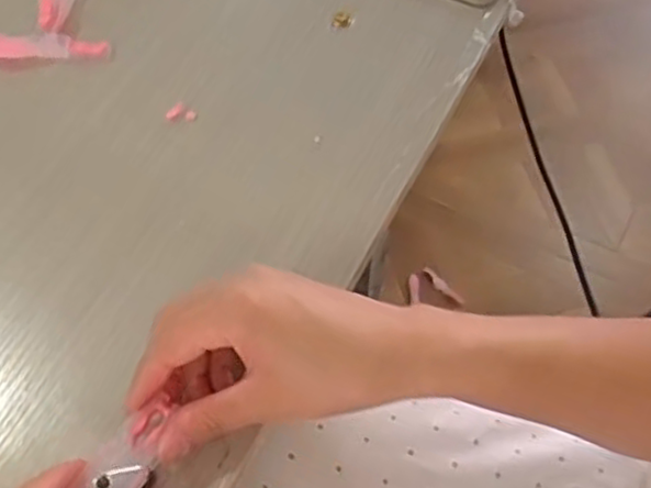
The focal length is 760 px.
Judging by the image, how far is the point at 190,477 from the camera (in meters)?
0.342

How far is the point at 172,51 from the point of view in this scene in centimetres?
46.8

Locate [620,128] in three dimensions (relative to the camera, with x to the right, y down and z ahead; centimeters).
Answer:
(52.7, -20.9, 136.7)

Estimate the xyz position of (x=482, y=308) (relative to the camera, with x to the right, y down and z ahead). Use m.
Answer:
(0.237, 0.095, 1.175)

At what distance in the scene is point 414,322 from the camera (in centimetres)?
33.4

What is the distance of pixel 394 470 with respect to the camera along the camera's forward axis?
0.417 m

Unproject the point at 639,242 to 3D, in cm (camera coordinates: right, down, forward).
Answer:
(50.3, -0.5, 124.5)

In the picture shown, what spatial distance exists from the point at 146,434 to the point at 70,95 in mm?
231

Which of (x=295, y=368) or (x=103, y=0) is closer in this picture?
(x=295, y=368)

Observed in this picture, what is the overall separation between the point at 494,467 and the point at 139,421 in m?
0.206

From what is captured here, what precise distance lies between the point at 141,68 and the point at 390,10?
0.160 m

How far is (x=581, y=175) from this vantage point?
1.304 m

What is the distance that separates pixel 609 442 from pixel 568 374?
56mm

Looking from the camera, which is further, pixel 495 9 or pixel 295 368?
pixel 495 9

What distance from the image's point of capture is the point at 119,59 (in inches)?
18.17

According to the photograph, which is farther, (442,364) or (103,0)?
(103,0)

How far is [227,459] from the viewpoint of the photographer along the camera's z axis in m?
0.346

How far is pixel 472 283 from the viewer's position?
1.206 m

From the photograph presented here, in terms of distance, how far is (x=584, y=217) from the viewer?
1.264 metres

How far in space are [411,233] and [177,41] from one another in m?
0.820

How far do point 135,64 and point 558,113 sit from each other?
3.446ft
